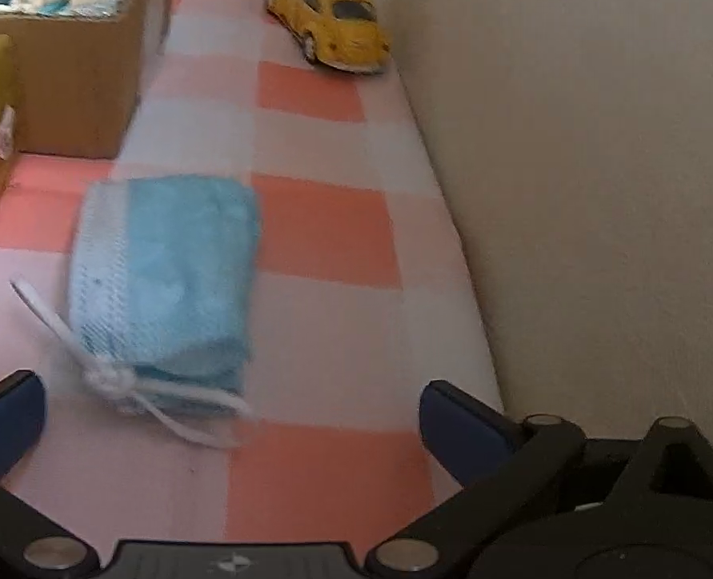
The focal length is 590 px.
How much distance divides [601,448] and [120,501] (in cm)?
10.9

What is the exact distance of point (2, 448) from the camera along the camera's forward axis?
99 millimetres

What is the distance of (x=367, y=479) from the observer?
0.156m

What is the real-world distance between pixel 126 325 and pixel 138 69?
147 mm

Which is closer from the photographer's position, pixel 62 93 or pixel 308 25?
pixel 62 93

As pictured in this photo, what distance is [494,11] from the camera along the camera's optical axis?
0.223 metres

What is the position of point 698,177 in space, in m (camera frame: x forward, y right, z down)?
(0.120, 0.080, -0.023)

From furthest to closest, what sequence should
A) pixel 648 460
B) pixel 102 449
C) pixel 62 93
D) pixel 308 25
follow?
1. pixel 308 25
2. pixel 62 93
3. pixel 102 449
4. pixel 648 460

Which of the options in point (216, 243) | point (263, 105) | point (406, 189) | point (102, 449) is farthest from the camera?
point (263, 105)

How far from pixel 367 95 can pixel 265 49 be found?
6.9 centimetres

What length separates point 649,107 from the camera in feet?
0.449

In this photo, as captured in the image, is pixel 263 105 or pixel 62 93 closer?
pixel 62 93

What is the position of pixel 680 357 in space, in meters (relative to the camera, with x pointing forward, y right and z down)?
(0.123, 0.076, 0.017)

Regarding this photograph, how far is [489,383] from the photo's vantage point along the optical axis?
19.1cm

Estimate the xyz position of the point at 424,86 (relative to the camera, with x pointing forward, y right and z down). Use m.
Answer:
(0.297, 0.038, -0.103)

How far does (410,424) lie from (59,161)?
6.65 inches

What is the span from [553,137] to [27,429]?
0.170 m

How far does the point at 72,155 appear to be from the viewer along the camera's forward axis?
21.8cm

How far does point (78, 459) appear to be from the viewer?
0.449 ft

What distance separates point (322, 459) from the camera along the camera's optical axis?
0.157 metres

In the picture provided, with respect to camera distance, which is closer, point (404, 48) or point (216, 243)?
point (216, 243)

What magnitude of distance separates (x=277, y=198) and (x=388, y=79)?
14.2 cm

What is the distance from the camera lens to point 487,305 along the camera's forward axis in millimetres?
216
